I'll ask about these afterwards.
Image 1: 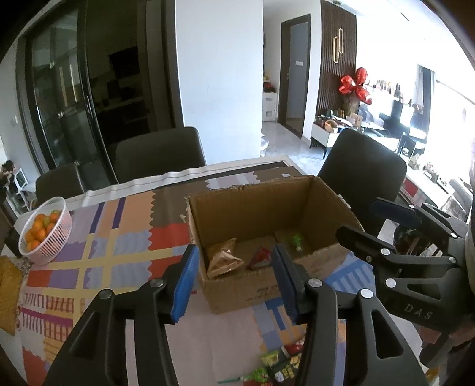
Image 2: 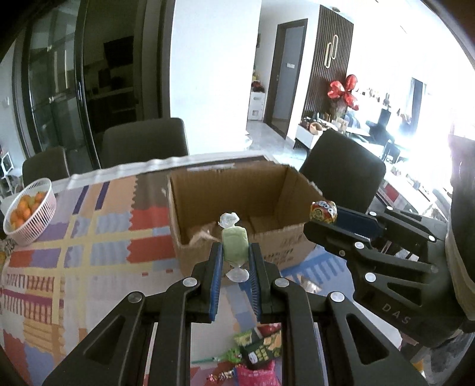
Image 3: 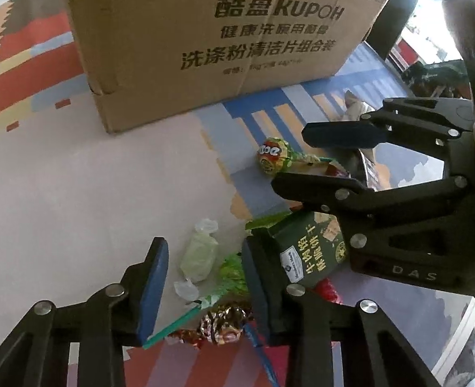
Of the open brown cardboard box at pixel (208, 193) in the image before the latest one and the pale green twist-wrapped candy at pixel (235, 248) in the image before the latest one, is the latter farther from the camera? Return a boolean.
False

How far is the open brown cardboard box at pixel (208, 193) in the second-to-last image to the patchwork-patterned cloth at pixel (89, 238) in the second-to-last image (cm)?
Roughly 32.4 cm.

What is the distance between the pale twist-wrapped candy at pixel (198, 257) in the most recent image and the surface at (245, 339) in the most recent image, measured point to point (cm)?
Roughly 6.0 cm.

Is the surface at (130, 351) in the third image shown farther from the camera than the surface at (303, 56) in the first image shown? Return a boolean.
False

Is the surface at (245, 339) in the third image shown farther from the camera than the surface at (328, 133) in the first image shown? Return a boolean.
False

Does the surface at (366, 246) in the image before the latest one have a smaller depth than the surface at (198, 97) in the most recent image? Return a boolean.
True

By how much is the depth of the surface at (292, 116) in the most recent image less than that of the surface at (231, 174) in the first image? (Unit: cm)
39.7 cm.

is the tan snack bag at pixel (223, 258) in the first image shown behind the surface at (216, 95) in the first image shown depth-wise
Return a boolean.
False

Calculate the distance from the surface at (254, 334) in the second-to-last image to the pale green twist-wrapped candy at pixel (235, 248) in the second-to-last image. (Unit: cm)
Roughly 22.0 cm.

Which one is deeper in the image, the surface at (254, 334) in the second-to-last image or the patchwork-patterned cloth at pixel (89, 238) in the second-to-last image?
The patchwork-patterned cloth at pixel (89, 238) in the second-to-last image.

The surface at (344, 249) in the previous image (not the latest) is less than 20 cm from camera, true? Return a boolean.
True

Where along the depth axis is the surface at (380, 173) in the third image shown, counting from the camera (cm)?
Roughly 20.9 cm.

